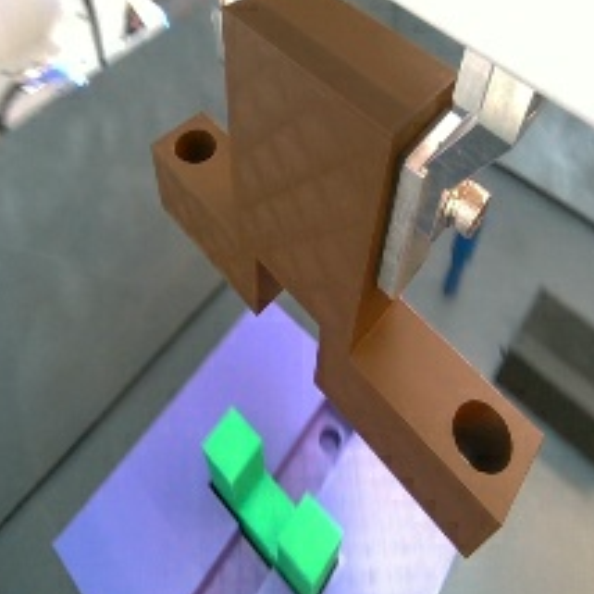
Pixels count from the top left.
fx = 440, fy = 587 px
1. depth from camera for the surface at 145,206
A: 17 inches B: 38 inches C: 8 inches D: 83 inches
A
2. Camera-to-surface at 584,323 range?
A: 17 inches B: 36 inches
A
3. what's the real distance the surface at 473,559 to the surface at 564,334
A: 8 inches B: 5 inches C: 11 inches D: 17 inches
A
4. Is the gap between the camera and the surface at 292,462 smaller than 6 inches?
A: Yes B: No
B
5. More than 3 inches between the camera and the surface at 245,15?
A: Yes B: No
A
6. What's the distance from my viewpoint to the surface at 564,334?
A: 9 inches B: 17 inches C: 5 inches D: 3 inches
B
7. i need the depth for the surface at 473,559
A: 14 inches B: 28 inches
A
